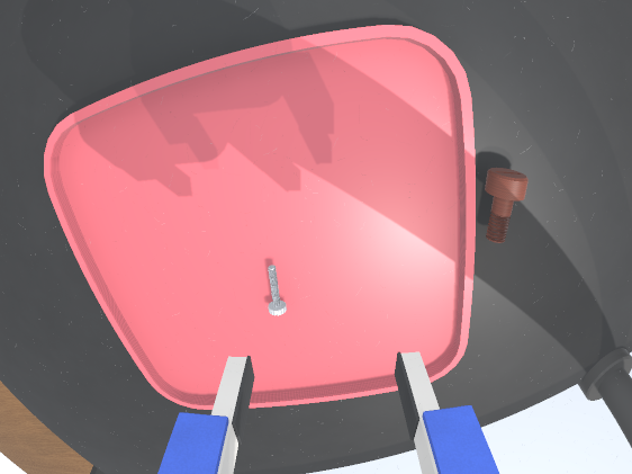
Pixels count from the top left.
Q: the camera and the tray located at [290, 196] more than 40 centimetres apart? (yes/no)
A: no
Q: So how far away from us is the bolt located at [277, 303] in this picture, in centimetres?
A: 26.1
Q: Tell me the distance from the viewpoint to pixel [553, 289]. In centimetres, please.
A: 27.4
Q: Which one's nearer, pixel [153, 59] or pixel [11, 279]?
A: pixel [153, 59]
